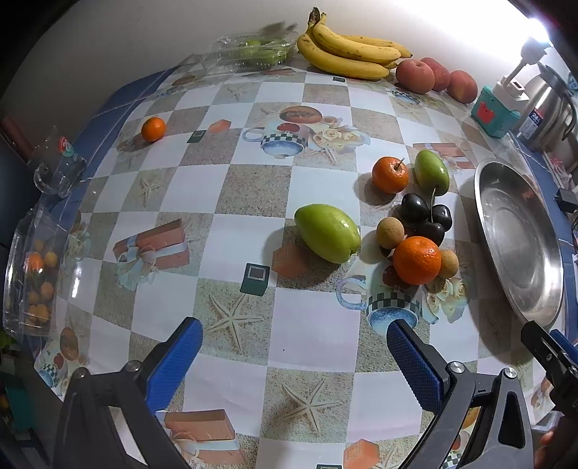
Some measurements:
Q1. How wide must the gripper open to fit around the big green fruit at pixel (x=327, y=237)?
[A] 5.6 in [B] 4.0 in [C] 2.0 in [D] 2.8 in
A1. C

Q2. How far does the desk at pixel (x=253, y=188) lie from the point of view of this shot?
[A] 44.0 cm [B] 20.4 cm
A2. B

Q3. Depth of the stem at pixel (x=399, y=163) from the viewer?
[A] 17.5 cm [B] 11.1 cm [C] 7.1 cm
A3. A

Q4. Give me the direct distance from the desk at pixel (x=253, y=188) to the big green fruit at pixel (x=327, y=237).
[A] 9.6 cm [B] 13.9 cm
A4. A

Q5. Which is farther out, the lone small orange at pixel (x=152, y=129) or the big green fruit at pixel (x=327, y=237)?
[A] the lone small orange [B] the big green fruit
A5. A

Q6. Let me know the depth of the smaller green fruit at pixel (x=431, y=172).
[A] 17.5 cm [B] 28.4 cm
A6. A

